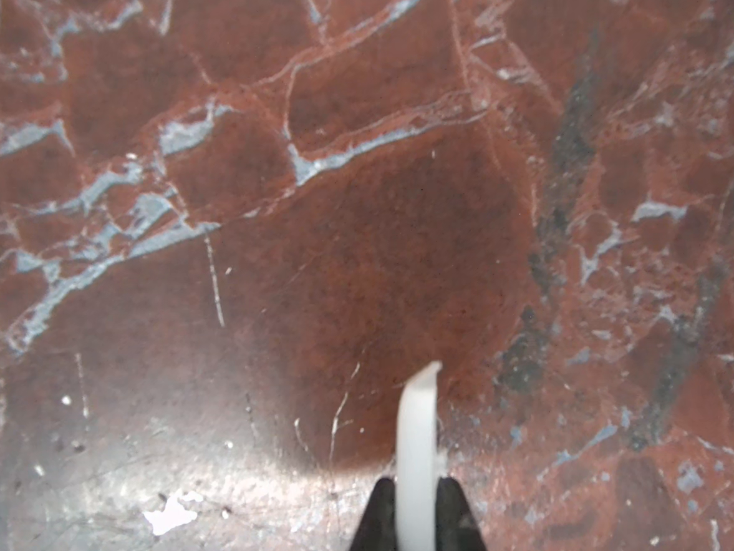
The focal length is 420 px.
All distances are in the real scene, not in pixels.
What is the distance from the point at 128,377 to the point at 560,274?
0.112 m

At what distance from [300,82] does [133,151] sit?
0.138 ft

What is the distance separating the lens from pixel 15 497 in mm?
118

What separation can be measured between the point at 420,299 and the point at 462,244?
1.7 centimetres

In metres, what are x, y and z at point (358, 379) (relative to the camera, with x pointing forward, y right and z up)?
(0.112, -0.001, -0.025)

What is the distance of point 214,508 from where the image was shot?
118mm

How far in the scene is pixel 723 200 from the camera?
0.103 metres

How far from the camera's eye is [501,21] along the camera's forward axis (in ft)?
0.321

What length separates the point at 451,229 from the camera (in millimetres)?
106

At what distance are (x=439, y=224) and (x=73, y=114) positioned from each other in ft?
0.289

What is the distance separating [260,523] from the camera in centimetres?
11.9

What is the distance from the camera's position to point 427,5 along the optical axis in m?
0.098

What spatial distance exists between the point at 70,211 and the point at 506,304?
0.108 metres

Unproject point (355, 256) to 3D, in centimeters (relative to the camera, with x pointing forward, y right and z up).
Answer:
(10.7, -0.2, 0.5)

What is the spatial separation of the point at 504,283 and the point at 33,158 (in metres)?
0.115

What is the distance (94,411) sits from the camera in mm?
114

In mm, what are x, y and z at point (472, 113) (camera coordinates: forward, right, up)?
(101, 27, 38)

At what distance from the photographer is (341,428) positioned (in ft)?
0.374
